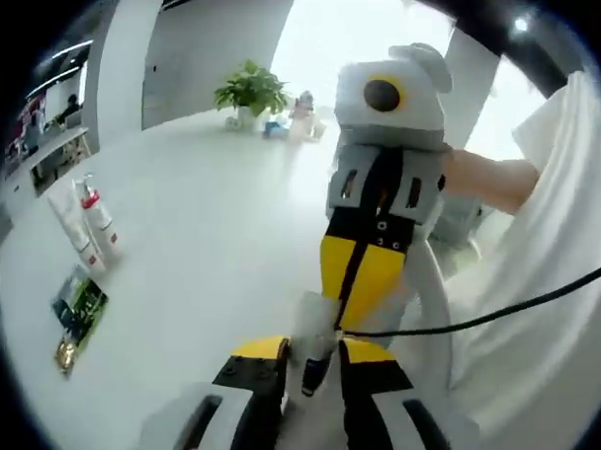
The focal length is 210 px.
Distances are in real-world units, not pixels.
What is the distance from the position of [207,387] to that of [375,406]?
0.193ft

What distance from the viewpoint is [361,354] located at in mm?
83

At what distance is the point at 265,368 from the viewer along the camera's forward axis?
0.231 feet

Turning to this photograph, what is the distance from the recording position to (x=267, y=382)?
0.06m

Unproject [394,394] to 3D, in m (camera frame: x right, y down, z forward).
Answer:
(0.033, 0.059, 0.050)

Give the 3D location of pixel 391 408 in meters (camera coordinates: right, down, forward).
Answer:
(0.029, 0.059, 0.043)

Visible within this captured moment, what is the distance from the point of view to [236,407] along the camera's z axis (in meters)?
0.04

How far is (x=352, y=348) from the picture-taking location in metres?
0.09

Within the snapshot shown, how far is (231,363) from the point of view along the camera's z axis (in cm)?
7.2

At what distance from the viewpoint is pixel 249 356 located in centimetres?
7.8

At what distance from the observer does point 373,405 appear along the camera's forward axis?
0.156 ft

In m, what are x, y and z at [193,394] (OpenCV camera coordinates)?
(-0.039, 0.057, 0.048)

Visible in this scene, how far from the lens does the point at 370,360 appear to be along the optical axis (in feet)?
0.25
